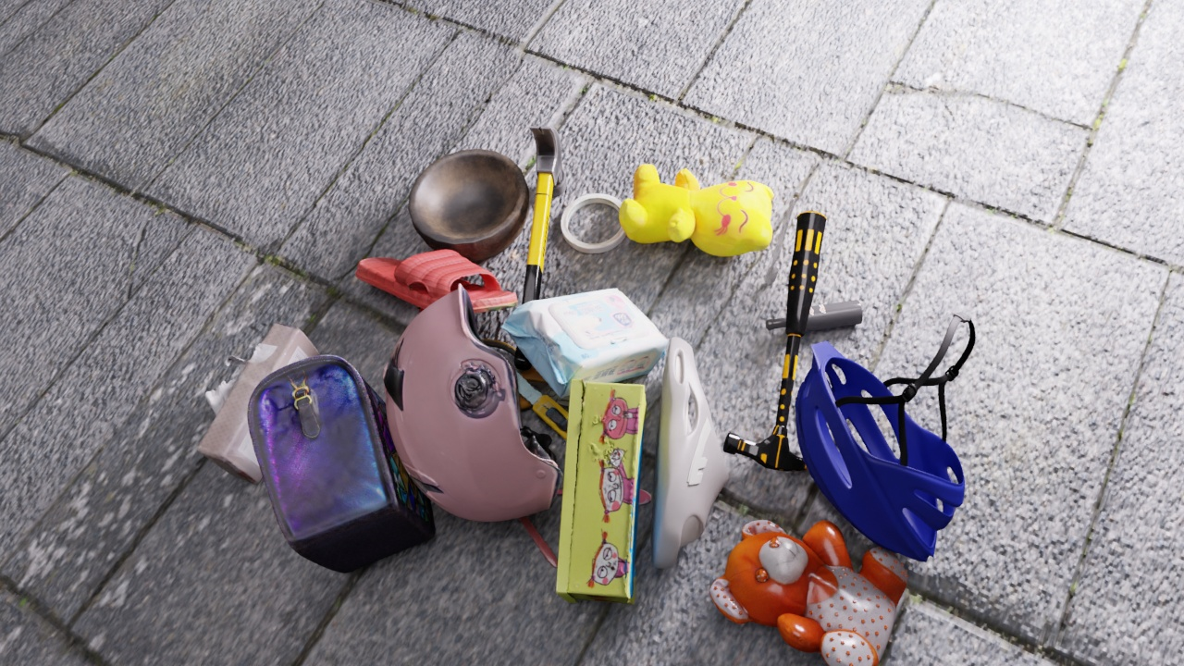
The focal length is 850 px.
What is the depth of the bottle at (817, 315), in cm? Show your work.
Edge pixels: (765, 324), (862, 312)
True span across the view ≈ 11.9 cm
Apparent span = √((862 - 765)² + (324 - 312)²) = 98 px
Distance from the camera = focal length · true span / apparent span = 850 · 11.9 / 98 = 103.2 cm
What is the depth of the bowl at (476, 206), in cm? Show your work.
Edge pixels: (408, 205), (529, 205)
True span across the view ≈ 16.4 cm
Apparent span = 529 - 408 = 121 px
Distance from the camera = focal length · true span / apparent span = 850 · 16.4 / 121 = 115.2 cm
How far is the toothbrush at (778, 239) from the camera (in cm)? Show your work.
Edge pixels: (789, 204), (769, 286)
True span across the view ≈ 10.0 cm
Apparent span = √((789 - 769)² + (286 - 204)²) = 84 px
Distance from the camera = focal length · true span / apparent span = 850 · 10.0 / 84 = 101.2 cm
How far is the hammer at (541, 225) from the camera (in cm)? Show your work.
Edge pixels: (547, 128), (538, 299)
True span across the view ≈ 21.6 cm
Apparent span = √((547 - 538)² + (299 - 128)²) = 171 px
Distance from the camera = focal length · true span / apparent span = 850 · 21.6 / 171 = 107.4 cm
